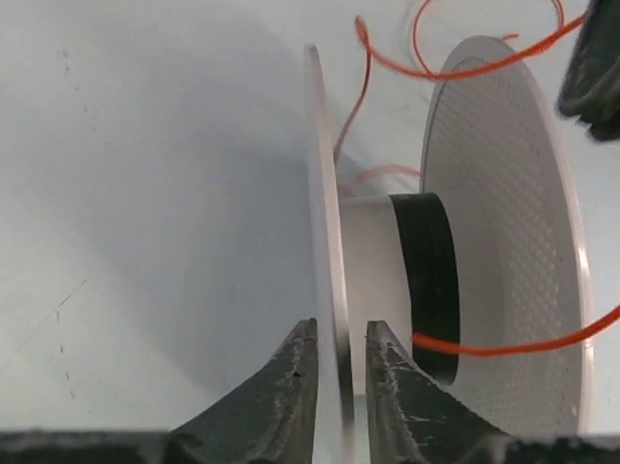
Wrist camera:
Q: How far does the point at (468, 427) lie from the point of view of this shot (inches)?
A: Roughly 3.0 inches.
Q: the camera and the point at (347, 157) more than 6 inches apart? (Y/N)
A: Y
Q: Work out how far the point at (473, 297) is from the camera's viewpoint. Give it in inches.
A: Looks like 7.8 inches.
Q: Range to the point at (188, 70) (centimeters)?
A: Roughly 37.8 centimeters.
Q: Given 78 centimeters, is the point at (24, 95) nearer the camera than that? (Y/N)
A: Y
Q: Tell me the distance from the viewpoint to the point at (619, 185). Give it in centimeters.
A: The camera is 35.7 centimeters from the point at (619, 185).
